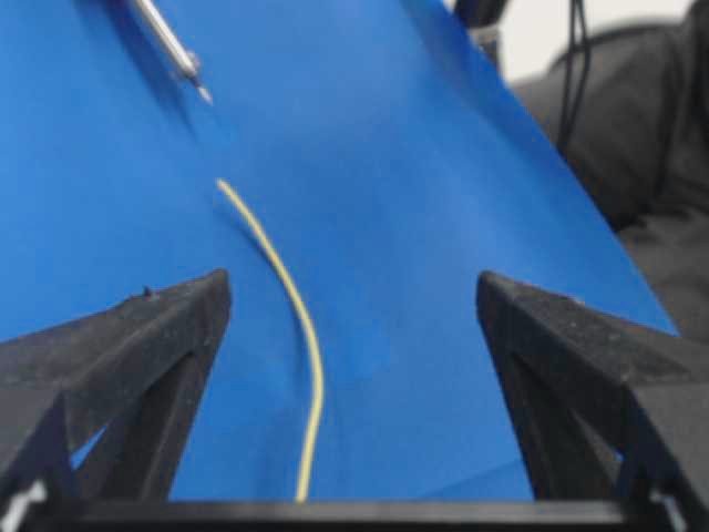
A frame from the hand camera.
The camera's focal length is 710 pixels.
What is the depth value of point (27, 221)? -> 277 mm
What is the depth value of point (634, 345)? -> 101 mm
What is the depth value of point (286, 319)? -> 271 mm
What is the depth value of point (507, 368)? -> 143 mm
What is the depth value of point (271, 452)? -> 245 mm
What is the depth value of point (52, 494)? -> 78 mm
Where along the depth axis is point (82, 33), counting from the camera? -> 329 mm
